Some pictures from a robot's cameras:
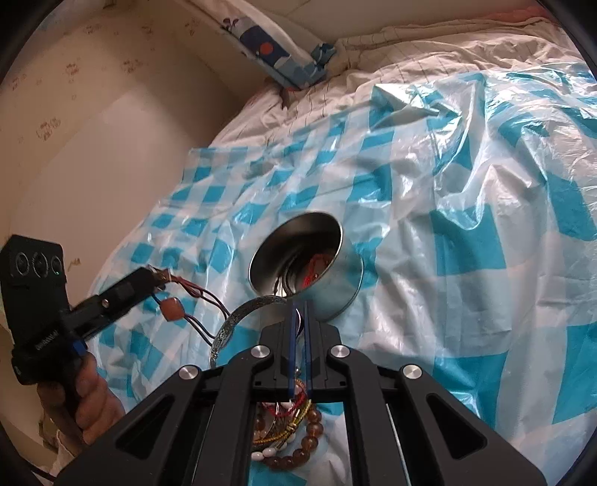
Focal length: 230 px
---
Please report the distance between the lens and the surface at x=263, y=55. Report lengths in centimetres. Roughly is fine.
66

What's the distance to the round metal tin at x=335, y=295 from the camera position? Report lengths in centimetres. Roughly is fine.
18

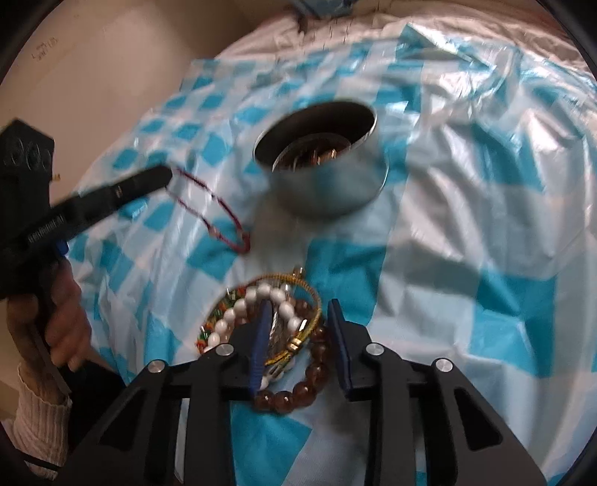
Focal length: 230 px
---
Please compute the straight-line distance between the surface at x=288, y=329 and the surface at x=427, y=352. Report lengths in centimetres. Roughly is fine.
7

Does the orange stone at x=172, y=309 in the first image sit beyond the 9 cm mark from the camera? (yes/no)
yes

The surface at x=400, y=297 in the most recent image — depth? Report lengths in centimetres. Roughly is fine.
11

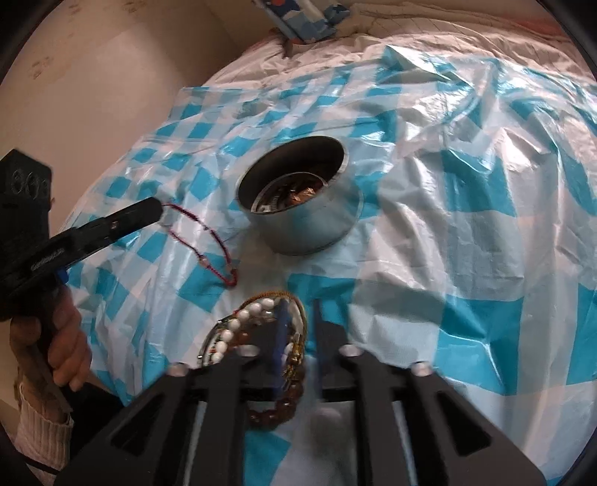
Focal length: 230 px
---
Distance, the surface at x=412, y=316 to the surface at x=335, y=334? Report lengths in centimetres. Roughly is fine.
5

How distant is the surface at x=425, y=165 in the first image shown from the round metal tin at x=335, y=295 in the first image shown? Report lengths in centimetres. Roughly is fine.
18

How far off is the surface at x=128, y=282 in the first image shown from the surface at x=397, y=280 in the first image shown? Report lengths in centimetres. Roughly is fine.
19

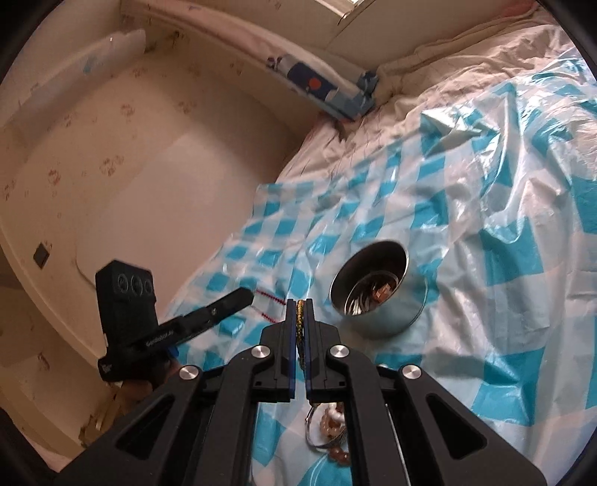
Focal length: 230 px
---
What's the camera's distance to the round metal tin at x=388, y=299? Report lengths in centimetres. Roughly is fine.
19

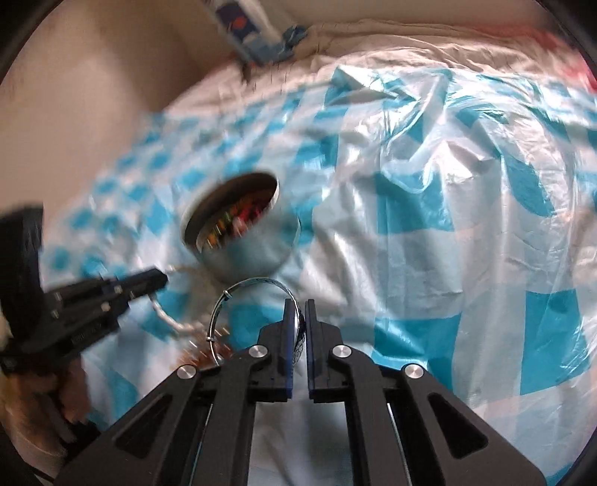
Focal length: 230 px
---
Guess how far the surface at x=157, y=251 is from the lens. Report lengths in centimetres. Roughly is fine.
25

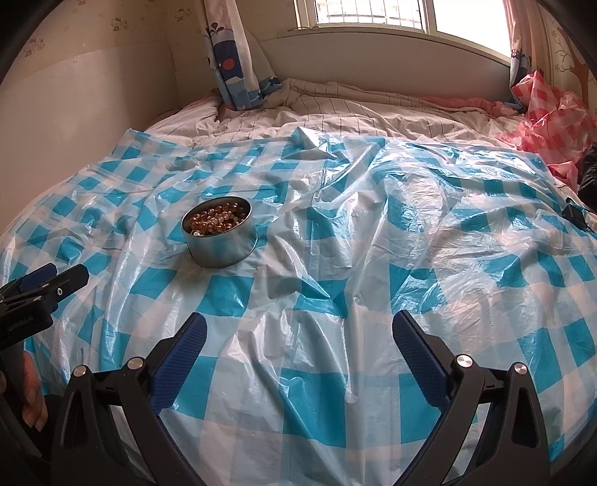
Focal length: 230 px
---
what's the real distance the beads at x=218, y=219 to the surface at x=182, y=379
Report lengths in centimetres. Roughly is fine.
25

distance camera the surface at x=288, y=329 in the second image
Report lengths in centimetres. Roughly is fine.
12

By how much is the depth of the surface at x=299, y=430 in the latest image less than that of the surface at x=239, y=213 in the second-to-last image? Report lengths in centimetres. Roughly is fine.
9

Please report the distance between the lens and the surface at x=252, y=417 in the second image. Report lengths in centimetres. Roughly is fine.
10

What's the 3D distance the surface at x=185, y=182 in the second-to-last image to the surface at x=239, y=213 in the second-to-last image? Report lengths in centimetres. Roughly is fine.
22

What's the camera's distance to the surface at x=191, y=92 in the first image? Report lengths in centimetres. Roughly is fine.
88

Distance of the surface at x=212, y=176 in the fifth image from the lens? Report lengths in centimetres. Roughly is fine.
32

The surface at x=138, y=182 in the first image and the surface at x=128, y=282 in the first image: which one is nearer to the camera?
surface at x=128, y=282 in the first image

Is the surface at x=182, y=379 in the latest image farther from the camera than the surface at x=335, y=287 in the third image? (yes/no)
no

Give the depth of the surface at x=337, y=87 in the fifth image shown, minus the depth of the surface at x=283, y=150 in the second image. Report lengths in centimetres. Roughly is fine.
19

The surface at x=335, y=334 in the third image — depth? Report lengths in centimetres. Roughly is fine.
9

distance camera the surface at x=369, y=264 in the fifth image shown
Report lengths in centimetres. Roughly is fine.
14

